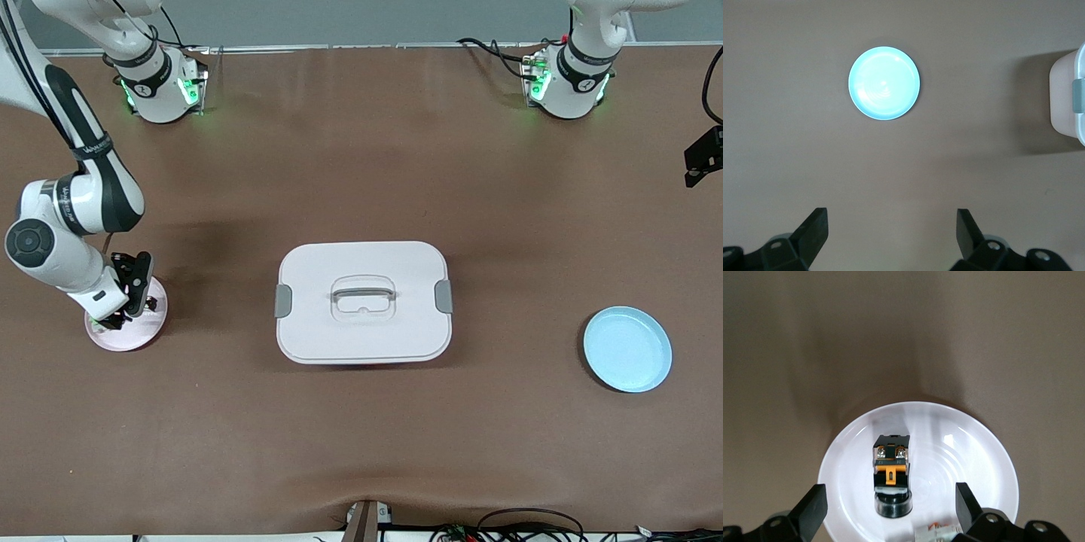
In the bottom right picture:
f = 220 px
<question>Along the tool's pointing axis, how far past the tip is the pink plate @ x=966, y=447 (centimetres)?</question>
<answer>~3.8 cm.</answer>
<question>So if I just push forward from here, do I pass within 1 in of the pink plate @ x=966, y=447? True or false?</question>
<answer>False.</answer>
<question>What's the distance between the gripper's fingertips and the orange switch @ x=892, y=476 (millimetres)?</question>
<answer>~16 mm.</answer>
